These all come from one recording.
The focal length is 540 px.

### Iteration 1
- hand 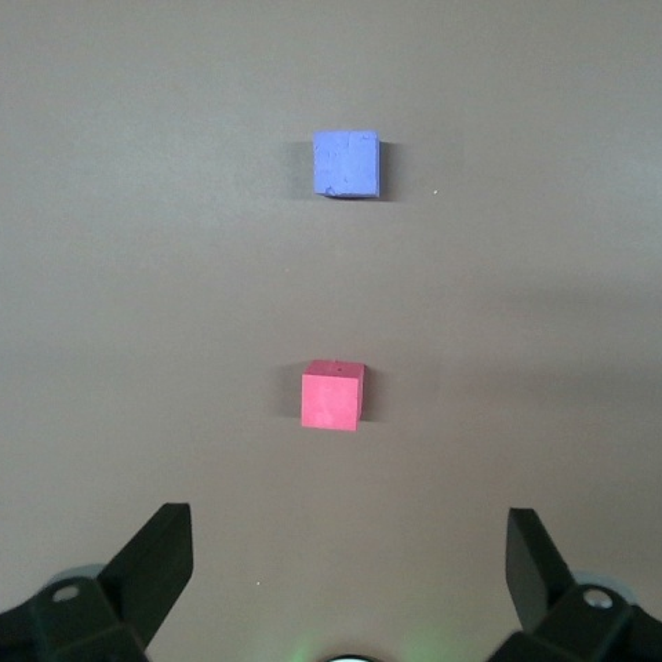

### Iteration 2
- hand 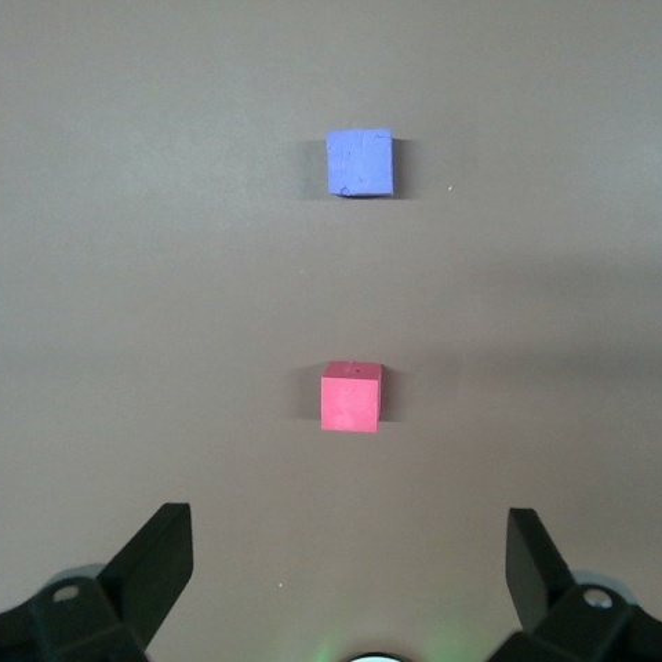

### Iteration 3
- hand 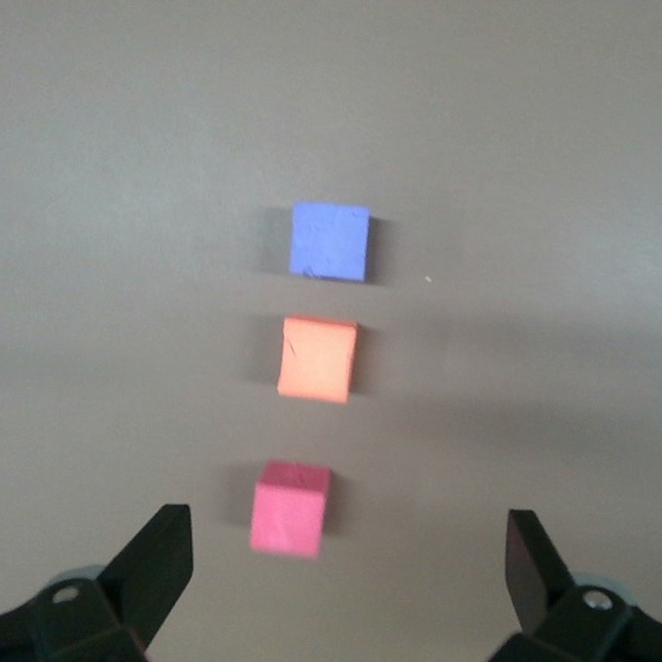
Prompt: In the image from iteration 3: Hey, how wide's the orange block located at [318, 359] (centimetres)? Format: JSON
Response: {"answer_cm": 5.9}

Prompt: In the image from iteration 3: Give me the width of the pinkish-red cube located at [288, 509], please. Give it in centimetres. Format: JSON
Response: {"answer_cm": 6.3}

